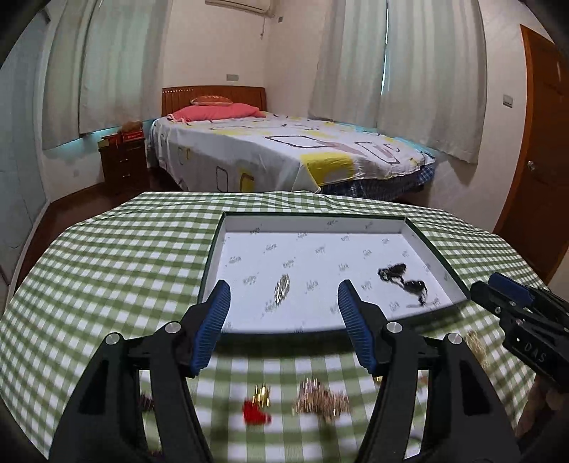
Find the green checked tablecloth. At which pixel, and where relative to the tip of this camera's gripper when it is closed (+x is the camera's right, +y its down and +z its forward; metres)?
[107,256], offset (-0.283, 0.009, 0.133)

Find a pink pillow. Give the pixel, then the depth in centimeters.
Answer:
[217, 111], 179.2 centimeters

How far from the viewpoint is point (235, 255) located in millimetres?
299

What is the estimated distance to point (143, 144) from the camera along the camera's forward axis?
5.150 feet

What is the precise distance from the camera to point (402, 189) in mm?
1106

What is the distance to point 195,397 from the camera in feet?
0.440

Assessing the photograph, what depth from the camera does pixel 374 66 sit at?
134.8cm

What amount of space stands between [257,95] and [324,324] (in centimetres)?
294.7

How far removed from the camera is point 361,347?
0.075m

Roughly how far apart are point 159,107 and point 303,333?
7.782 ft

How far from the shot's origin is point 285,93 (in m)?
2.294

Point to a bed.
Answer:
(285,150)

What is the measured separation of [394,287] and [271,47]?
313.3 centimetres

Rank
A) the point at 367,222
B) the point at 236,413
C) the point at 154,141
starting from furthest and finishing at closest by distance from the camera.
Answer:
the point at 154,141 → the point at 367,222 → the point at 236,413

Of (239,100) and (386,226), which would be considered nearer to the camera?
(386,226)

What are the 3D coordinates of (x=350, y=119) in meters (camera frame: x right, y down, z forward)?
(0.590, -0.994, 1.744)

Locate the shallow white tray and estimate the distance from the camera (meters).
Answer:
[445, 264], 0.262 meters

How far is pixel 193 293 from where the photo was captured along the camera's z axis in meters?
0.235

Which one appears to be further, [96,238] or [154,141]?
[154,141]

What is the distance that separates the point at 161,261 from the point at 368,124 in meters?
1.885

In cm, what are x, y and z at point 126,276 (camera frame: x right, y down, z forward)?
(-21.7, 6.4, 23.7)
